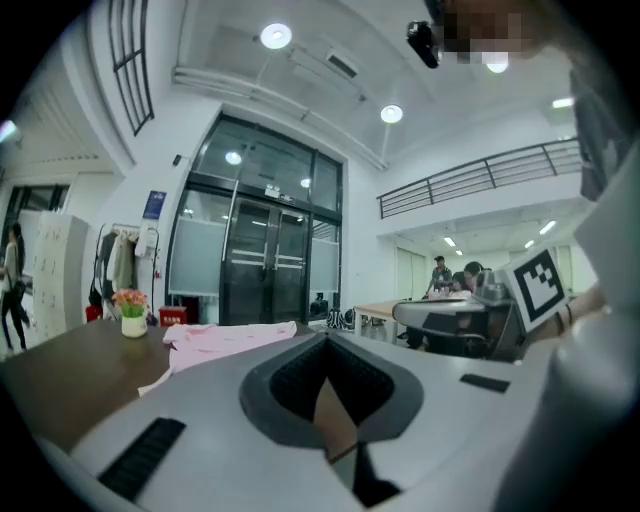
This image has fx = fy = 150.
How far away does pixel (324, 235) sit from the point where this was shot? Use m. Round it. Tell me briefly.
Answer: The depth of pixel (324, 235) is 3.7 metres.
what is distance of pixel (308, 313) to the camera
Use m. Round it. Tell me briefly.
Answer: The camera sees pixel (308, 313) at a depth of 3.1 metres.
Tell me the distance from the camera to pixel (316, 177). Use m. Round it. Tell me briefly.
Answer: The depth of pixel (316, 177) is 3.6 metres.
How far from the camera would you say pixel (353, 152) is? Use m. Round it. Tell me briefly.
Answer: Pixel (353, 152) appears at a camera distance of 4.0 metres.
Which is nearest the camera out of pixel (410, 257) and pixel (360, 216)? Answer in a sentence.
Answer: In this photo, of pixel (410, 257) and pixel (360, 216), the one closer to the camera is pixel (360, 216).
Guess how far pixel (358, 133) is from the lens. Use m. Round it. Answer in a sentence.
Answer: From the viewpoint of this photo, pixel (358, 133) is 3.5 metres away.
How far from pixel (324, 235) is pixel (410, 257)? Use m. Round it. Tell me briefly.
Answer: The estimated distance from pixel (324, 235) to pixel (410, 257) is 4.1 metres.
From pixel (308, 313), how far is pixel (358, 133)? Use m. Round it. Answer in a sentence.
Answer: The direct distance between pixel (308, 313) and pixel (358, 133) works out to 5.0 metres.
